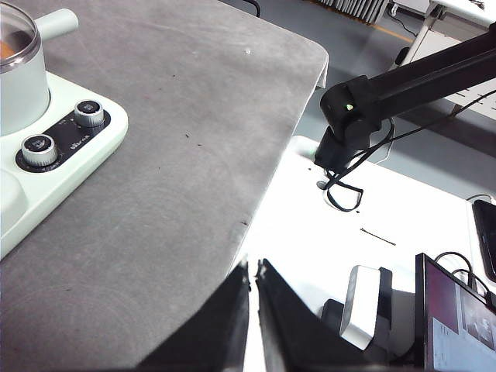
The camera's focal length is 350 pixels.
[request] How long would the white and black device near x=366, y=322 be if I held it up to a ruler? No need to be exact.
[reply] ~3 in
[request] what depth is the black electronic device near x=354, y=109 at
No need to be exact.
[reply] ~19 in
